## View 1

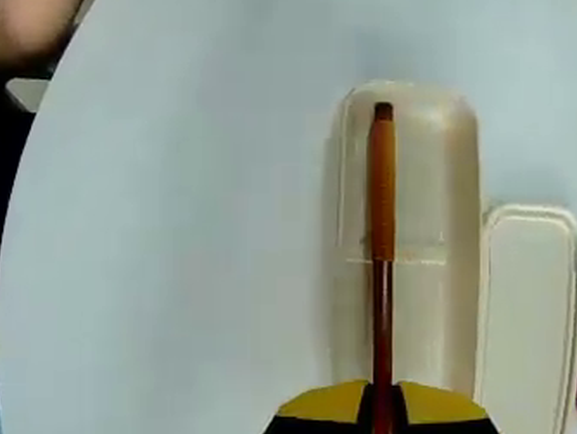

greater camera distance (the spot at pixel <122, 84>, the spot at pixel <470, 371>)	The spot at pixel <122, 84>.
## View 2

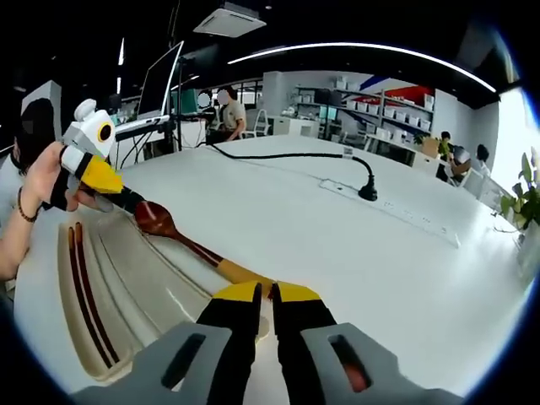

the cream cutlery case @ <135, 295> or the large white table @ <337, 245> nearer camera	The cream cutlery case.
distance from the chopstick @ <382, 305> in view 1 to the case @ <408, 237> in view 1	0.030 meters.
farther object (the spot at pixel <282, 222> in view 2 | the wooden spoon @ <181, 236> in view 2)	The spot at pixel <282, 222> in view 2.
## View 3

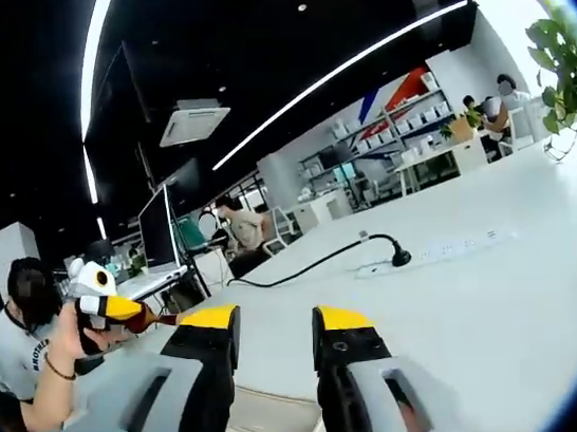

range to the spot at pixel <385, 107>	4.311 meters.
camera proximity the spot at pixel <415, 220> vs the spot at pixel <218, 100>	The spot at pixel <415, 220>.
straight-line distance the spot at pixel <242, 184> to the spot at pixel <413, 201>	5.758 meters.
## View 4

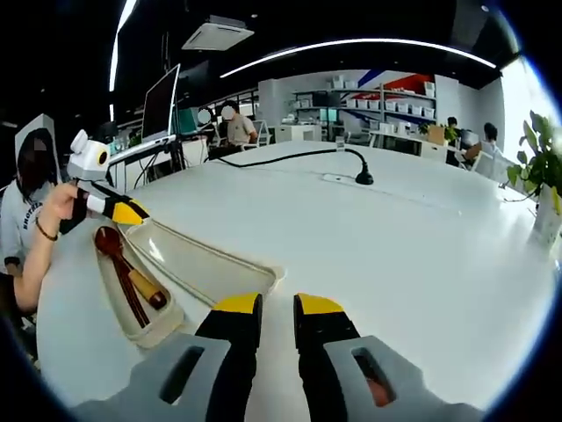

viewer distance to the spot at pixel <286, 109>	5.194 meters.
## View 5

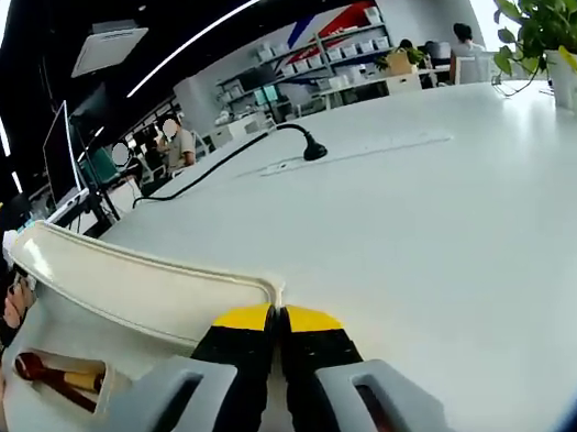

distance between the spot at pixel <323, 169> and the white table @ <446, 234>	0.200 meters.
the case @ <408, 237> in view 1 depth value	0.139 meters.
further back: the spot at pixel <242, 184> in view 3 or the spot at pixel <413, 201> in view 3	The spot at pixel <242, 184> in view 3.
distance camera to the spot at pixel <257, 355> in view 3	0.265 meters.
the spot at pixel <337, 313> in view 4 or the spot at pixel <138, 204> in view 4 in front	The spot at pixel <337, 313> in view 4.
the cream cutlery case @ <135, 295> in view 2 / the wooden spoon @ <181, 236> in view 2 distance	0.079 meters.
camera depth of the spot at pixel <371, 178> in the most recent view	0.232 meters.
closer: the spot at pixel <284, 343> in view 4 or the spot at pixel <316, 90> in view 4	The spot at pixel <284, 343> in view 4.
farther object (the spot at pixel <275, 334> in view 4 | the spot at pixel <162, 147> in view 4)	The spot at pixel <162, 147> in view 4.
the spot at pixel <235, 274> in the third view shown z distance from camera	2.349 meters.
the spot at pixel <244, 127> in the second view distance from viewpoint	2.281 meters.
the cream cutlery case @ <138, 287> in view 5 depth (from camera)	0.114 meters.
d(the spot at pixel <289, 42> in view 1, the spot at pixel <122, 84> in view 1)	0.084 meters.
